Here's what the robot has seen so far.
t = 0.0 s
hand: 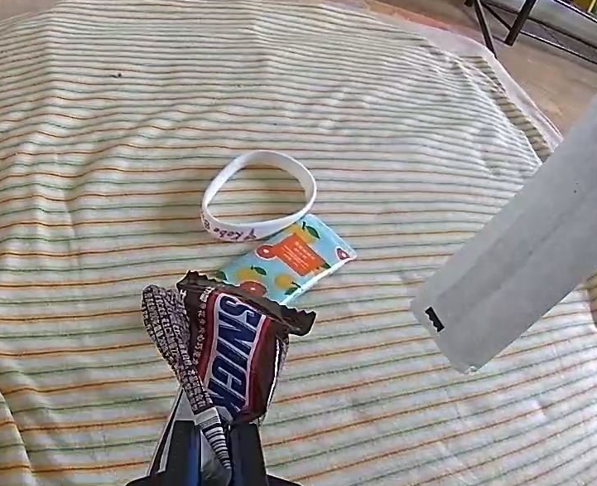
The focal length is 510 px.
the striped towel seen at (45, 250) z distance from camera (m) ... 0.23
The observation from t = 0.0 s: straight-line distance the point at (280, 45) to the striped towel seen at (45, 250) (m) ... 0.28
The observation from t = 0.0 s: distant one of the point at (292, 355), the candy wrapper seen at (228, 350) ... point at (292, 355)
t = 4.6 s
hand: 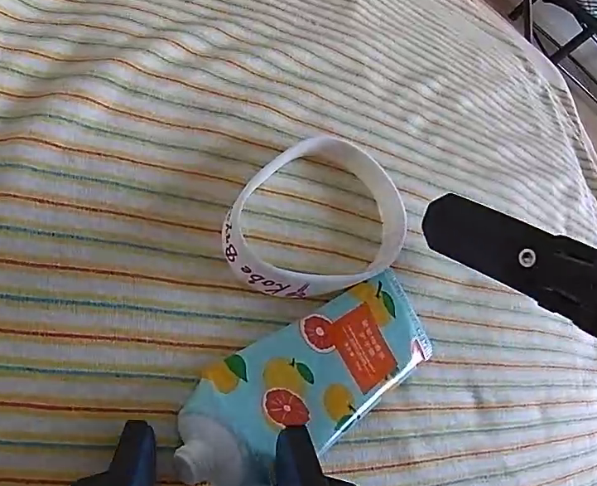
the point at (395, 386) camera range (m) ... 0.16
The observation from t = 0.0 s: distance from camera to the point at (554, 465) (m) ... 0.25
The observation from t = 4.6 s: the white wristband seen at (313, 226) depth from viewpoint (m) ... 0.17
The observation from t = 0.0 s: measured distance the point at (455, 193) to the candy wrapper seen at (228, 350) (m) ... 0.28
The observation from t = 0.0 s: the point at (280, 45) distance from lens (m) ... 0.42
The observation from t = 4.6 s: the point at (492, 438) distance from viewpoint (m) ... 0.18
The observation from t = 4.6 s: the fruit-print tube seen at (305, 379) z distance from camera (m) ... 0.14
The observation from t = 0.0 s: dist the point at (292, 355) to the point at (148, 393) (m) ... 0.07
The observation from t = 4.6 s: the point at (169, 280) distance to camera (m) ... 0.14
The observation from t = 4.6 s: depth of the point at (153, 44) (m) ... 0.17
